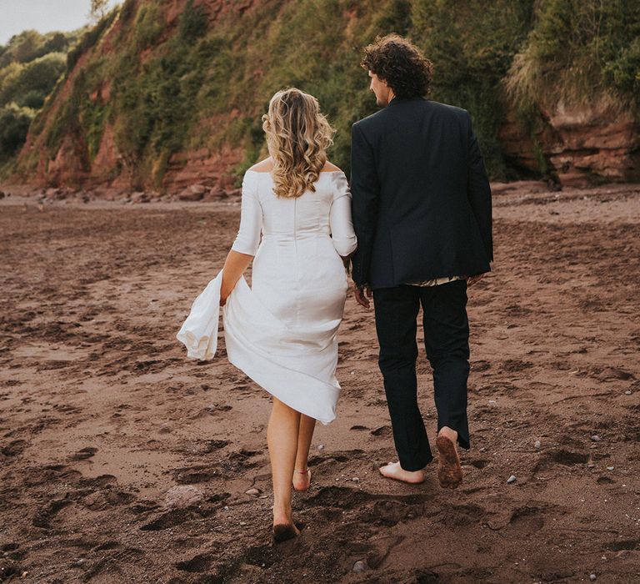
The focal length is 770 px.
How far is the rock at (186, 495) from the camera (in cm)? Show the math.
Edge pixels: (164, 499), (204, 493)
Real size ≈ 19.6 cm
Size in the image = √((204 - 164)² + (499 - 493)²) = 40 px
Distance from the camera = focal length · real size / size in the image = 770 · 19.6 / 40 = 377.3 cm
